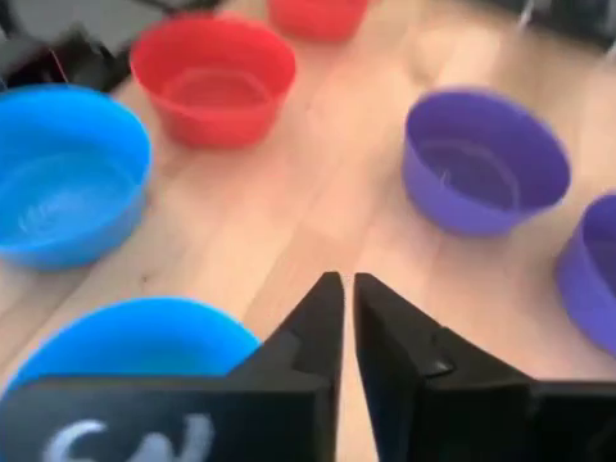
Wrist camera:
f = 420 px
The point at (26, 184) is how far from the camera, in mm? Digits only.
324
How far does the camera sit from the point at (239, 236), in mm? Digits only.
323
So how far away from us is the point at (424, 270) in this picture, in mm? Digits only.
325
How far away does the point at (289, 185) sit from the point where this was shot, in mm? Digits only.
368
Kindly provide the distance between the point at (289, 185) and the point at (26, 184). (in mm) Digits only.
207
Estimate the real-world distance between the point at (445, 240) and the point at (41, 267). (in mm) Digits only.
300
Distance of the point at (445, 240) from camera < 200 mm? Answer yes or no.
no
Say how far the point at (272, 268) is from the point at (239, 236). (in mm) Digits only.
39
